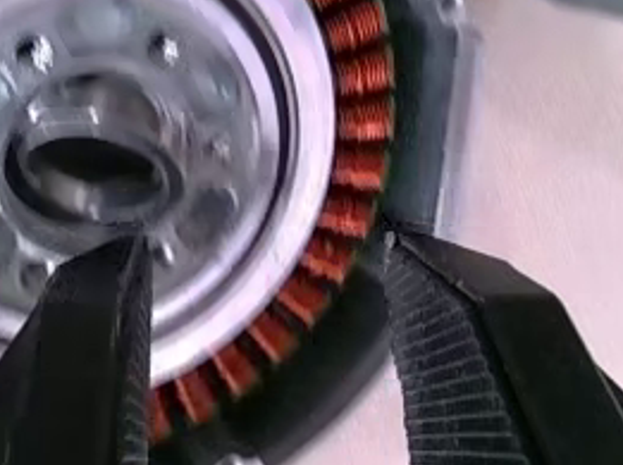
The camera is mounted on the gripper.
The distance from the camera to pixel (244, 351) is 11.8cm.
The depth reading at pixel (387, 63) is 11.2cm.
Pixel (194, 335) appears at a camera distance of 11.1cm.
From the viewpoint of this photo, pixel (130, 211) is 10.4cm away.
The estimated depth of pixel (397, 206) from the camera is 11.8cm.
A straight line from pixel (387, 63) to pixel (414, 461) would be 4.6cm long.
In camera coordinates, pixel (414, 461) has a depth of 9.3cm.
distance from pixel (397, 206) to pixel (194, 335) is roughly 2.9cm
